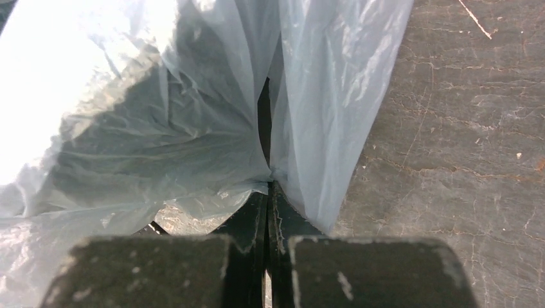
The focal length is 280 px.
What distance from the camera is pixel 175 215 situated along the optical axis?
36.7 centimetres

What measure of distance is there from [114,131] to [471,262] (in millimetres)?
294

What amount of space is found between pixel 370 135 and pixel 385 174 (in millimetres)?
46

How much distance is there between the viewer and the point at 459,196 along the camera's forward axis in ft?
0.848

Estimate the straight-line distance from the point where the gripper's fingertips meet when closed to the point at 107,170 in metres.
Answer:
0.076

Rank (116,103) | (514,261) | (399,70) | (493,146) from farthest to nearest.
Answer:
1. (399,70)
2. (493,146)
3. (514,261)
4. (116,103)

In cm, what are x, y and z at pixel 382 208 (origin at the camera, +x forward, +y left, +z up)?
(28.0, -11.3, -5.4)

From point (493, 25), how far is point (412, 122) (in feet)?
0.410

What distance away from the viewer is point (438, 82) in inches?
11.28

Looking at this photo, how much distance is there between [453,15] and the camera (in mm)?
296

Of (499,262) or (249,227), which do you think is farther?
(499,262)

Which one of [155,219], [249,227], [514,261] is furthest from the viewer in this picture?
[155,219]

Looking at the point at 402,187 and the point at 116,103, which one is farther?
the point at 402,187

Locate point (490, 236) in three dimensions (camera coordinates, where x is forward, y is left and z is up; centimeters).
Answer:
(24.3, -19.4, -7.2)

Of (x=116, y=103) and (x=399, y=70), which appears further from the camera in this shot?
(x=399, y=70)

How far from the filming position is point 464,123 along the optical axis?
270 mm

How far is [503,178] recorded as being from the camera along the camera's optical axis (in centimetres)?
24.9

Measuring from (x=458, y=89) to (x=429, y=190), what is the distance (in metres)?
0.108

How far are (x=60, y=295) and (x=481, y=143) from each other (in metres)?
0.322

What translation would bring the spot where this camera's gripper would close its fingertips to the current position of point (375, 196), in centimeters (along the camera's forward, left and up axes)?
(13.5, -10.9, -2.5)

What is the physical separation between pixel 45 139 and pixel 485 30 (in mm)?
373

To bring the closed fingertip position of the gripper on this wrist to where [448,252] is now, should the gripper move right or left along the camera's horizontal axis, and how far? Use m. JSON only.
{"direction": "right", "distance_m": 0.023}

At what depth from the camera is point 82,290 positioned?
3.0 cm

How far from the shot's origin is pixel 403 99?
296 millimetres

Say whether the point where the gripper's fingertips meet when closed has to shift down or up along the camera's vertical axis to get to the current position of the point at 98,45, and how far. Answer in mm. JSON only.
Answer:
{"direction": "up", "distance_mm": 58}

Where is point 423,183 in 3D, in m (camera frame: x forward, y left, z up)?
(0.271, -0.149, -0.028)

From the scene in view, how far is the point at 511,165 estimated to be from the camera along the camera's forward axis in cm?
24.9
